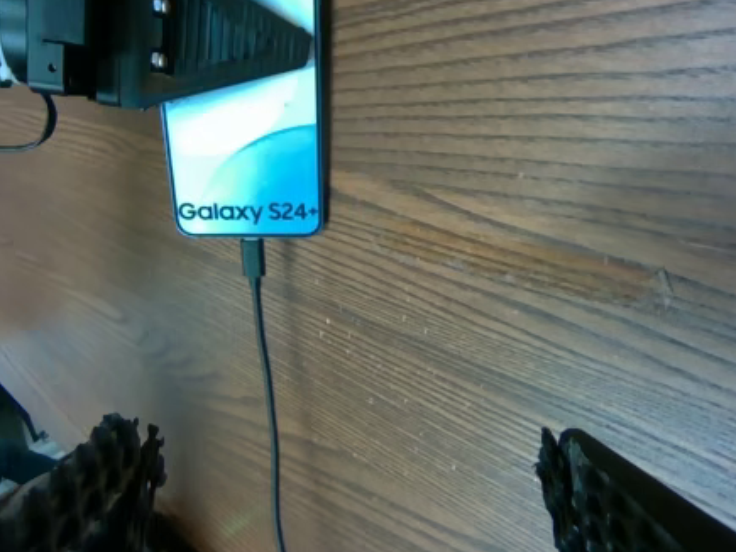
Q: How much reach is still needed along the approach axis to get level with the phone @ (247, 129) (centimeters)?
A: That'd be 18.3 cm.
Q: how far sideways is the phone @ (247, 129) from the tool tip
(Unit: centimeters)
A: Approximately 5.4 cm left.
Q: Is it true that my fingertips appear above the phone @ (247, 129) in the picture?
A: No.
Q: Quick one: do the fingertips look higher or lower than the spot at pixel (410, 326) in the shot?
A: The fingertips are lower in the shot.
